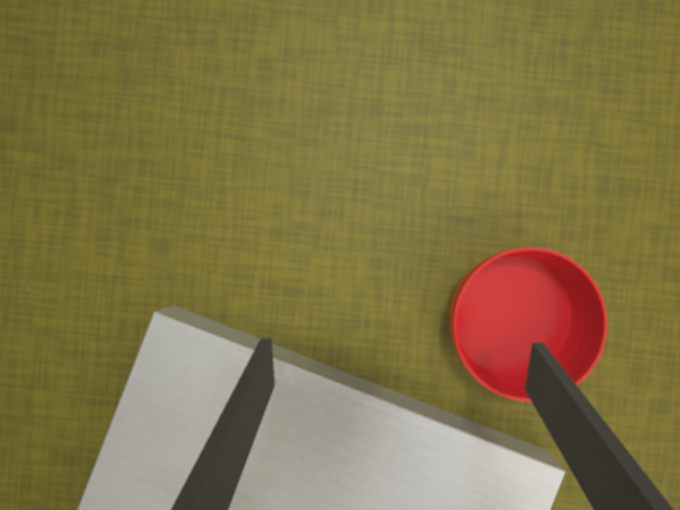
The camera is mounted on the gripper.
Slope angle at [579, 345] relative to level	79°
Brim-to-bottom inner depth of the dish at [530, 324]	18 mm
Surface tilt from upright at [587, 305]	8°
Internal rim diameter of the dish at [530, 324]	56 mm
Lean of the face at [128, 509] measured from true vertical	90°
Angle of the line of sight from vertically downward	4°
